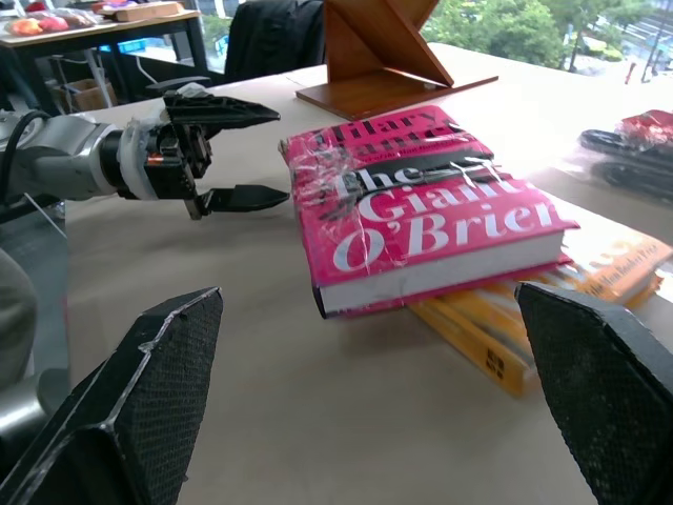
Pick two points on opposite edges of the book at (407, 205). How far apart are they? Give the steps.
True size: about 14.2 cm
Opposite edges: (301, 231), (517, 180)
Size in the image = sqrt((517 - 301)^2 + (231 - 180)^2) = 222 px
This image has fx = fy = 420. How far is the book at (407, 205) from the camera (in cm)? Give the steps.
Depth = focal length * true size / size in the image = 420 * 14.2 / 222 = 26.9 cm
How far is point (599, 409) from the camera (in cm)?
7.1
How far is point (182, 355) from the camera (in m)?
0.08
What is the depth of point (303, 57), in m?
0.96
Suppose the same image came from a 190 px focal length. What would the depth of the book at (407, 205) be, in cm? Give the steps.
Depth = focal length * true size / size in the image = 190 * 14.2 / 222 = 12.2 cm
